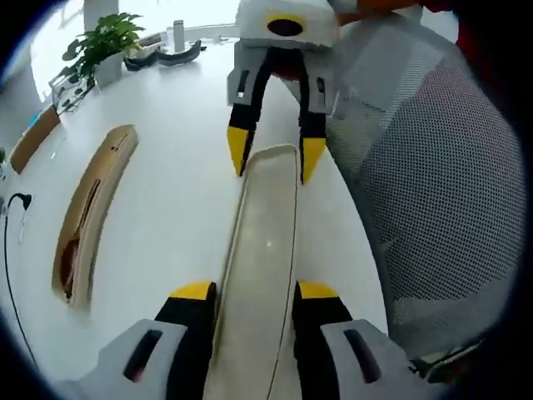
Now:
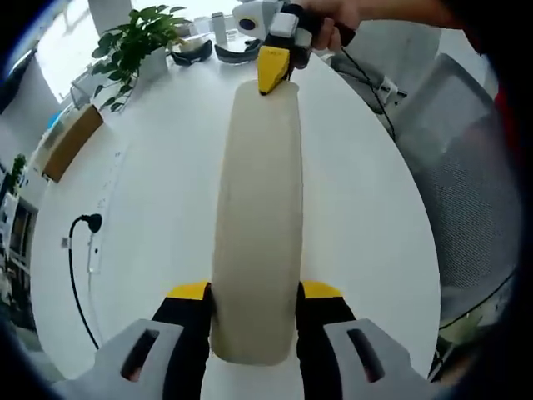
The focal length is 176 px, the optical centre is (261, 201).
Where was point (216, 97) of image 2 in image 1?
[135, 94]
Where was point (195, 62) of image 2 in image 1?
[144, 68]
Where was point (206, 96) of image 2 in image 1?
[129, 94]
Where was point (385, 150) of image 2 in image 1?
[285, 118]
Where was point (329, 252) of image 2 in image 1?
[142, 226]
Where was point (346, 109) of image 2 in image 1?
hidden
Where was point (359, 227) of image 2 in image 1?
[193, 200]
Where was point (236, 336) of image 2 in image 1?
moved
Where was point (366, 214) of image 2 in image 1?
[212, 184]
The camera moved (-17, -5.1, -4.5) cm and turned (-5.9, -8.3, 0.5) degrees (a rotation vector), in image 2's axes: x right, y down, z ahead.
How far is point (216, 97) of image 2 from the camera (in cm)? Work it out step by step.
Same point in image 1: (135, 94)
Lens distortion: too large to triangulate
Depth ≈ 35.3 cm
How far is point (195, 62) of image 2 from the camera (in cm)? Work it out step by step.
Same point in image 1: (144, 68)
Lens distortion: too large to triangulate
Depth ≈ 51.7 cm
